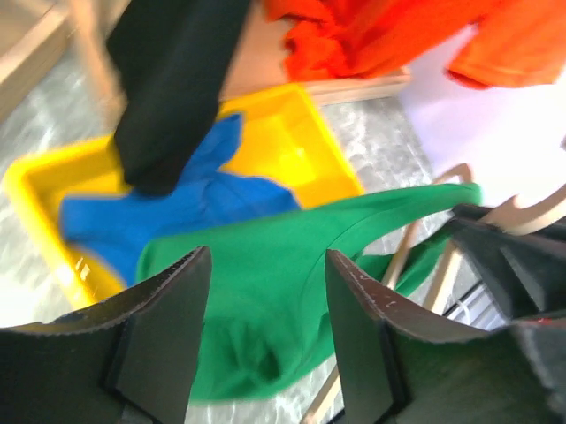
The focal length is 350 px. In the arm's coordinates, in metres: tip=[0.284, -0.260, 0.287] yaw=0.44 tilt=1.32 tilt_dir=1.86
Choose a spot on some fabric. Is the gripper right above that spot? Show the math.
Fabric: pixel (266, 336)
Spot straight below the gripper: (144, 314)
Offset right in the image ~ 0.094 m
Offset up in the image ~ -0.022 m
Image right, in the arm's axes = (cos(yaw), sin(yaw)) = (cos(0.44), sin(0.44)) = (0.905, 0.426)
Image up, in the arm's axes = (-sin(yaw), cos(yaw)) = (-0.426, 0.905)
Move = offset right * image right + offset up * image up = 0.094 * (0.905, 0.426) + (-0.022) * (-0.426, 0.905) = (0.094, 0.020) m
Target = tip + move = (0.284, -0.260) + (0.094, 0.020) = (0.378, -0.240) m
Length of the move = sqrt(0.094**2 + 0.020**2) = 0.096 m
Lined up (within 0.02 m)? 0.096 >= 0.02, so no
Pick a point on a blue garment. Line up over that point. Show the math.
Blue garment: pixel (112, 229)
Spot straight below the gripper: (144, 314)
Offset right in the image ~ -0.048 m
Offset up in the image ~ 0.079 m
Image right, in the arm's axes = (cos(yaw), sin(yaw)) = (cos(0.44), sin(0.44)) = (0.905, 0.426)
Image up, in the arm's axes = (-sin(yaw), cos(yaw)) = (-0.426, 0.905)
Move = offset right * image right + offset up * image up = -0.048 * (0.905, 0.426) + 0.079 * (-0.426, 0.905) = (-0.077, 0.051) m
Target = tip + move = (0.284, -0.260) + (-0.077, 0.051) = (0.207, -0.209) m
Length of the move = sqrt((-0.077)**2 + 0.051**2) = 0.092 m
Lined up already (within 0.02 m)? 0.092 >= 0.02, so no
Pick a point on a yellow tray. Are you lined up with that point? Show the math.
Yellow tray: pixel (289, 147)
Spot straight below the gripper: (144, 314)
Offset right in the image ~ 0.169 m
Offset up in the image ~ 0.259 m
Image right, in the arm's axes = (cos(yaw), sin(yaw)) = (cos(0.44), sin(0.44)) = (0.905, 0.426)
Image up, in the arm's axes = (-sin(yaw), cos(yaw)) = (-0.426, 0.905)
Move = offset right * image right + offset up * image up = 0.169 * (0.905, 0.426) + 0.259 * (-0.426, 0.905) = (0.043, 0.306) m
Target = tip + move = (0.284, -0.260) + (0.043, 0.306) = (0.327, 0.046) m
Length of the move = sqrt(0.043**2 + 0.306**2) = 0.309 m
Lined up (within 0.02 m)? 0.309 >= 0.02, so no
